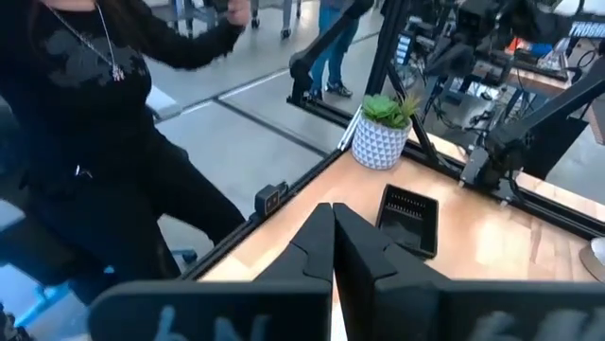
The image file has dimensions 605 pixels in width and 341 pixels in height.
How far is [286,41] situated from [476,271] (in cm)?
437.8

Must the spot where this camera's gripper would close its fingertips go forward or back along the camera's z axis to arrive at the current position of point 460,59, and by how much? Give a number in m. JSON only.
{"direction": "forward", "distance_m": 0.403}

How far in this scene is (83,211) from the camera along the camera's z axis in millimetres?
661

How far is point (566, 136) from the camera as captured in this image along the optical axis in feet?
6.470

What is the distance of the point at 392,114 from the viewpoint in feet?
2.492

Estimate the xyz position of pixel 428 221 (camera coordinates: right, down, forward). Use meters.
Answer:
(0.261, 0.105, 0.637)

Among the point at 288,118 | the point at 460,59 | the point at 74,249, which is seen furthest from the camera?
the point at 288,118

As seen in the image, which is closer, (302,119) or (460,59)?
(460,59)

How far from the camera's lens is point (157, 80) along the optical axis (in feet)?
9.707

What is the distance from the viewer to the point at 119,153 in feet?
2.262

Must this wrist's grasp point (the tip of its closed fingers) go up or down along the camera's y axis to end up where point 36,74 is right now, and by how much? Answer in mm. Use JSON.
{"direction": "up", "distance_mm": 187}

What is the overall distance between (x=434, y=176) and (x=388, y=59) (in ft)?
1.098

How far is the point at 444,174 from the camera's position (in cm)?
83.9

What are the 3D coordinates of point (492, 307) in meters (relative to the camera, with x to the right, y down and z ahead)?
(0.022, 0.016, 0.035)

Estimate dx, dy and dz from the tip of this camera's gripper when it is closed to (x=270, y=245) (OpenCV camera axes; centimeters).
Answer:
(-7.4, 12.5, 47.6)

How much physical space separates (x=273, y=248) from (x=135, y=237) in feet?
1.224

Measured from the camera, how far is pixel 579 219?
2.412 feet

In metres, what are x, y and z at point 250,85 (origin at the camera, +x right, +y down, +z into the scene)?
(-0.540, -0.864, 3.116)

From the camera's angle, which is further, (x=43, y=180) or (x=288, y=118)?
(x=288, y=118)

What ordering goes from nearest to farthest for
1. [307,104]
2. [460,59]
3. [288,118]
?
[460,59], [307,104], [288,118]

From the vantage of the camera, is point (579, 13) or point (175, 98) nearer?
point (579, 13)

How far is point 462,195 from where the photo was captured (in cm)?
77.9

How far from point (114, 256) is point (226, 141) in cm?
165.6

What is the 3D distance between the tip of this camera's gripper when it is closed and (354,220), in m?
0.018

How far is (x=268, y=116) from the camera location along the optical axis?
8.751 feet

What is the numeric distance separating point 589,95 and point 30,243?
1.226 metres

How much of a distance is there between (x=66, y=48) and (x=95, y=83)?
0.072 metres
